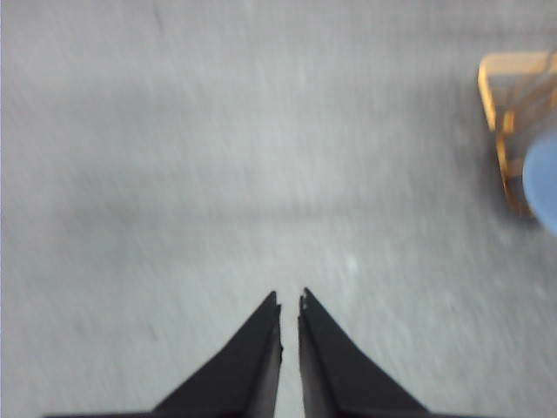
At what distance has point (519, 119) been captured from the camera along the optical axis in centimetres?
31.8

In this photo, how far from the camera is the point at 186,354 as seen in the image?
281 millimetres

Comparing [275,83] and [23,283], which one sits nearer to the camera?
[23,283]

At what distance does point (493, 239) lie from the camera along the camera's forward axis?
31.9 cm

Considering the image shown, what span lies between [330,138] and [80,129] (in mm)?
202

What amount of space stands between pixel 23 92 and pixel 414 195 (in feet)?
1.080

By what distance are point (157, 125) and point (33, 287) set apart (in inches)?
5.94

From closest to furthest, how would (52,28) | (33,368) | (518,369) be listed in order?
(33,368)
(518,369)
(52,28)

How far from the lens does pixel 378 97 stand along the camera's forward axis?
34.4 cm

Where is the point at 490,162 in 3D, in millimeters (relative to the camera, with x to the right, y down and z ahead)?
(169, -39, 335)

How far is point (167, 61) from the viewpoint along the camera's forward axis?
0.339m

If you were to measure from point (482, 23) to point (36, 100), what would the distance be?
39.6 centimetres

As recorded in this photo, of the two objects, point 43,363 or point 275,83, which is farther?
point 275,83

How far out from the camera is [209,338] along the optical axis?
28.5 centimetres

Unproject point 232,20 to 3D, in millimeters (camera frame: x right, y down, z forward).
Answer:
(-51, -167, 353)

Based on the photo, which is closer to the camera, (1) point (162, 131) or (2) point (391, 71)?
(1) point (162, 131)

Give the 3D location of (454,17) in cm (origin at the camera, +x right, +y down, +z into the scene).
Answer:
(15.3, -17.7, 36.9)

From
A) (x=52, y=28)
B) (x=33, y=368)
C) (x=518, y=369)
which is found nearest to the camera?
(x=33, y=368)

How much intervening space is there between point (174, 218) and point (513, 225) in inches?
10.69

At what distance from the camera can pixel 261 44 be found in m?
0.349

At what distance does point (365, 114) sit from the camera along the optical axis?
339mm

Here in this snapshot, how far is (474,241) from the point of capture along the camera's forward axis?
31.7cm

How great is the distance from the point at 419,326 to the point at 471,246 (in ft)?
0.255
